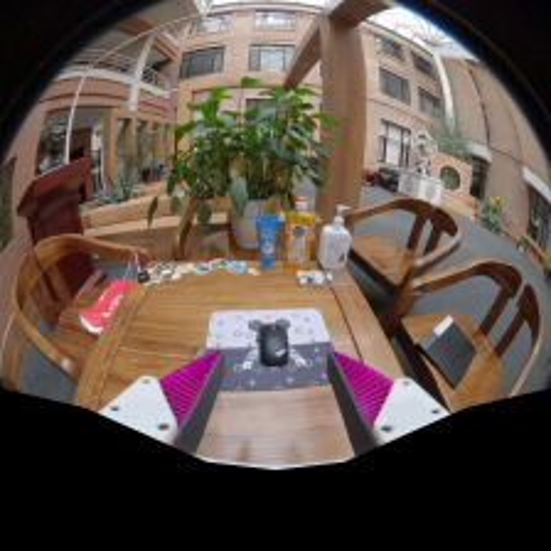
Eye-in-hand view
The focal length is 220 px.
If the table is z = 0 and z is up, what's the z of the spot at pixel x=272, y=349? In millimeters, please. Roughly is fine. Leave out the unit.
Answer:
30
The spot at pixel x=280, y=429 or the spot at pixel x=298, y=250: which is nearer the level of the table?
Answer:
spot at pixel x=280, y=429
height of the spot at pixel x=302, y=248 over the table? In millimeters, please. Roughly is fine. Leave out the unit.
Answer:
75
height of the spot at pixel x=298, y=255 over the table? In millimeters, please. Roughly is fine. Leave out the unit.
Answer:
53
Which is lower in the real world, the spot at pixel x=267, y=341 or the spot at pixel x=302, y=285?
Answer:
spot at pixel x=302, y=285
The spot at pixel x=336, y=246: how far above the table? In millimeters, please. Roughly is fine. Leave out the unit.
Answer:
84
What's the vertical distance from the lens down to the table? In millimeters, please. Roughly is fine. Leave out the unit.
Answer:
345
